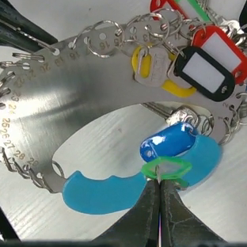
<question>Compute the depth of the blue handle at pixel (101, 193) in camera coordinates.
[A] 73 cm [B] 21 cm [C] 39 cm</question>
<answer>B</answer>
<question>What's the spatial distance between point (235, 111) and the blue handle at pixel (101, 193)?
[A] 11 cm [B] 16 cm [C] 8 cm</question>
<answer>A</answer>
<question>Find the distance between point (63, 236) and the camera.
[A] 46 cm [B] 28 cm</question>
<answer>B</answer>
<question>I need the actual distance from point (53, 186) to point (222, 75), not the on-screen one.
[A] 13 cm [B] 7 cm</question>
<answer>A</answer>
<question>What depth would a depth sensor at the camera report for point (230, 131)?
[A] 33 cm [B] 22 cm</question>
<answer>B</answer>
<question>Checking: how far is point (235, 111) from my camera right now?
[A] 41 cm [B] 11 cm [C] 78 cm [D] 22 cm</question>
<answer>D</answer>
